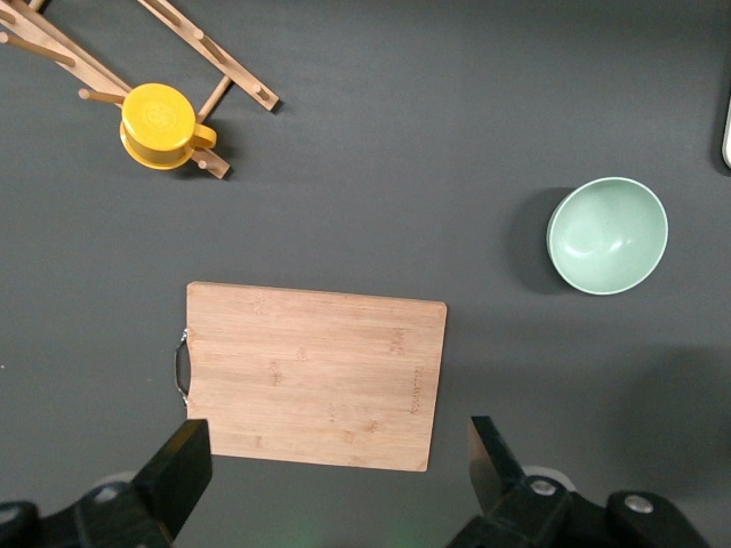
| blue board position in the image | Not found. |
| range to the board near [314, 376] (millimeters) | 581 |
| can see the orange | No. |
